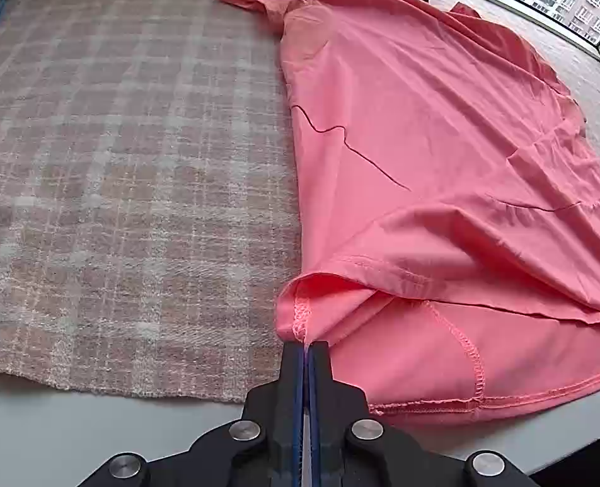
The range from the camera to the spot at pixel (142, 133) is 251 millimeters.
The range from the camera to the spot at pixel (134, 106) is 262 millimeters.
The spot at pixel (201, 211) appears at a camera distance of 232 millimeters.
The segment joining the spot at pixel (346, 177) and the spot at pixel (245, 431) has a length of 201 millimeters.
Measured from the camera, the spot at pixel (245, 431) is 74 millimeters away.
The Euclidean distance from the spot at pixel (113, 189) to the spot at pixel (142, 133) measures 51 millimeters.
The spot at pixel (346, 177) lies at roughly 252 millimeters from the camera.
